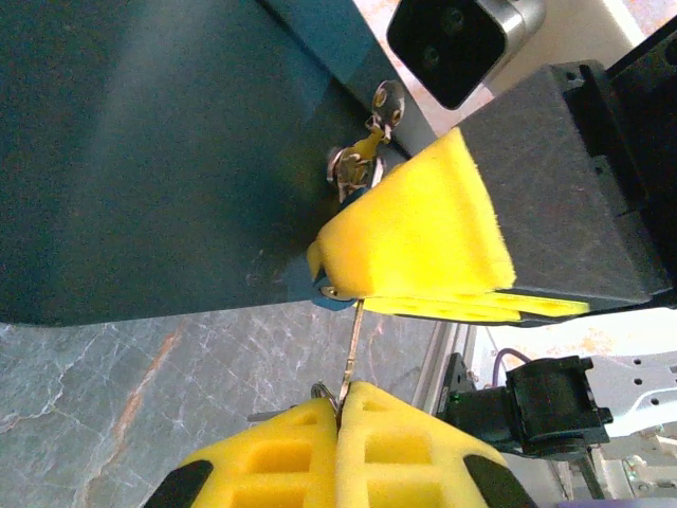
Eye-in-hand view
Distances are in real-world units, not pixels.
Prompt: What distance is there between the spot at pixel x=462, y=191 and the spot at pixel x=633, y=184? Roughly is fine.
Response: They're about 5 cm apart.

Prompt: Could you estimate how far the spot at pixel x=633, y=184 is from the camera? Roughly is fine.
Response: Around 11 cm.

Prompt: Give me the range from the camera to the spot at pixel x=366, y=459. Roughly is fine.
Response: Estimated at 7 cm.

